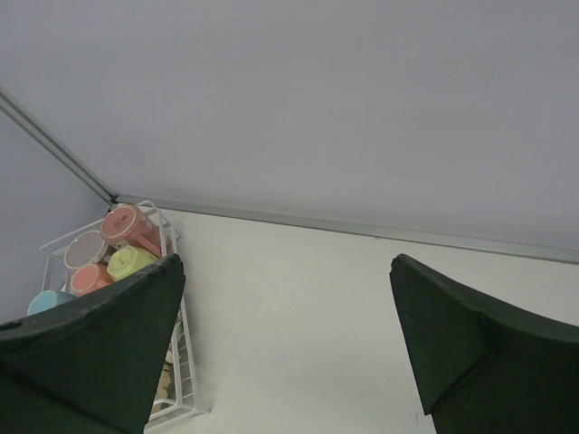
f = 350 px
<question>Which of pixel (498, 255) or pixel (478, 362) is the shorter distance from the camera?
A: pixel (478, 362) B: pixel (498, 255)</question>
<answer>A</answer>
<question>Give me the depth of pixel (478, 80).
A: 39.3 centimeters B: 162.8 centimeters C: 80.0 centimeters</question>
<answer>A</answer>
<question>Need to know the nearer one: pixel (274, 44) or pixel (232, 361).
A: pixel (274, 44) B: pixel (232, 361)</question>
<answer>A</answer>
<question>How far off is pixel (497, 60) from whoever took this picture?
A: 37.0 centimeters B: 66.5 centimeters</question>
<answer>A</answer>
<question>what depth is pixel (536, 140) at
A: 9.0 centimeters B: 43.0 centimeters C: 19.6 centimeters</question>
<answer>B</answer>
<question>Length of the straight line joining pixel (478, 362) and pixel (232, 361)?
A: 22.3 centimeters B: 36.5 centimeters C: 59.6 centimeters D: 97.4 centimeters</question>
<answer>C</answer>
